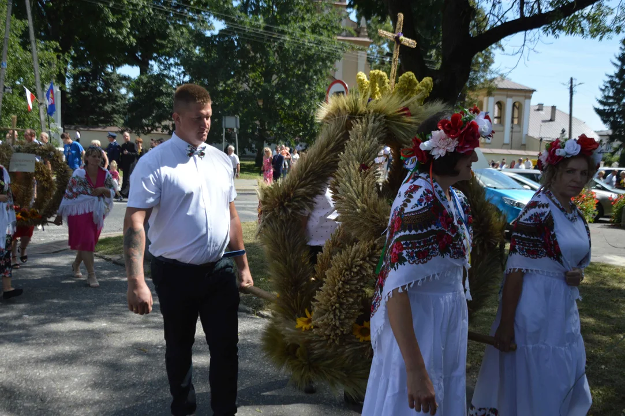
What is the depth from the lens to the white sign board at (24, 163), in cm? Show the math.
Edge pixels: (9, 162), (35, 162)
Physical size across the view ≈ 33.5 cm
Size in pixels = 35 - 9 = 26 px
Focal length ≈ 550 px
Distance from the camera = focal length * physical size / size in pixels = 550 * 33.5 / 26 = 708.7 cm
